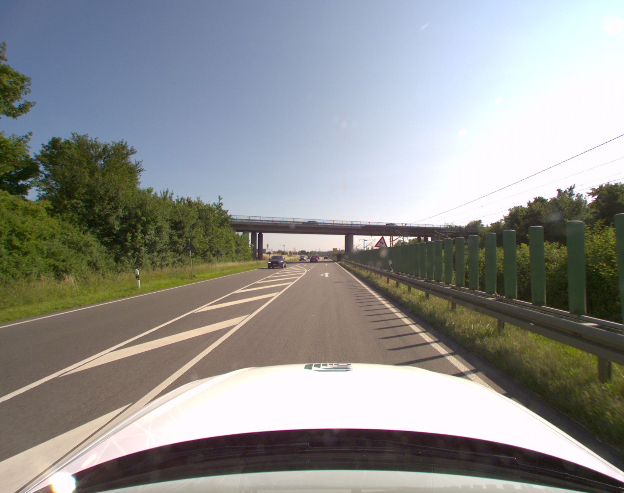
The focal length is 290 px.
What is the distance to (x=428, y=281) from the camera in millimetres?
9195

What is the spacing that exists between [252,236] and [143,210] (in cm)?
4546

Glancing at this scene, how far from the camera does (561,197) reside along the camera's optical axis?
4113 cm

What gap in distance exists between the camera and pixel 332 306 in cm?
845

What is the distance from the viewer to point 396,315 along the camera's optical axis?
7.01 meters

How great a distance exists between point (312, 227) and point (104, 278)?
4895cm

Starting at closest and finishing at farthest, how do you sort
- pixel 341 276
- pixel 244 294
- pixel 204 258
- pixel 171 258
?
1. pixel 244 294
2. pixel 341 276
3. pixel 171 258
4. pixel 204 258

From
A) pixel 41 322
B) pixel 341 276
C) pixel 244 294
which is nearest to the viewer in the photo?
pixel 41 322

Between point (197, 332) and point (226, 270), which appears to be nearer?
point (197, 332)

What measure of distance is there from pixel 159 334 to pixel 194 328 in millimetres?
634

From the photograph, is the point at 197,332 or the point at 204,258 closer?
the point at 197,332

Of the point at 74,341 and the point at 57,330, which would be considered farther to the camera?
the point at 57,330

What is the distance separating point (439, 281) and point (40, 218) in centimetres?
1920

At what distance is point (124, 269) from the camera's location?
17849mm

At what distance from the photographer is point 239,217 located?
56.8m

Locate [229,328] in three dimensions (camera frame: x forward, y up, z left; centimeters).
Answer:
(618, -173, 174)

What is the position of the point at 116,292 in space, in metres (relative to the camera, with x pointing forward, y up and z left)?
(12.77, -1.99, 8.40)

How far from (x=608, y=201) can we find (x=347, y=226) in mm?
42512

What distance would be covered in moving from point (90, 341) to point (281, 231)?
62954 millimetres

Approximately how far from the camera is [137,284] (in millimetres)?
13702

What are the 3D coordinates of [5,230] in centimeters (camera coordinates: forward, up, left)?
(1204, 62, 1218)

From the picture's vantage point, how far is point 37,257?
1281 cm

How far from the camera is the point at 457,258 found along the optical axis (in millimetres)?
7159
